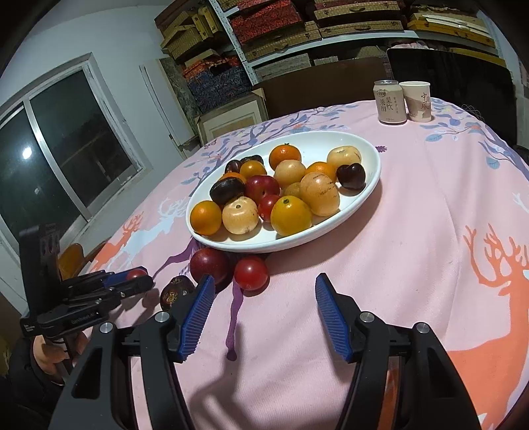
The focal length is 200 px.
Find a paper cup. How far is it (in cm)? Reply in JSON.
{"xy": [416, 91], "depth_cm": 24.8}
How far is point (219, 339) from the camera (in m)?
0.148
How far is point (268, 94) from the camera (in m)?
1.179
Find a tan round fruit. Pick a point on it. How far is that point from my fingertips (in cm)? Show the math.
Where the fingertips would meet: at (267, 281), depth ≈ 12.9 cm
Tan round fruit: at (318, 190), depth ≈ 16.9 cm
Forward = object depth − fingertip depth = 16.9 − 12.9 = 4.0 cm
Right of the fingertips ≈ 4.4 cm
Down from the fingertips ≈ -6.7 cm
Total distance = √(forward² + right² + down²) = √(4.0² + 4.4² + (-6.7)²) = 9.0 cm
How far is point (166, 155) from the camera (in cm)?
137.6
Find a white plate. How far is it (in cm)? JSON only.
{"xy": [314, 145], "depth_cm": 31.0}
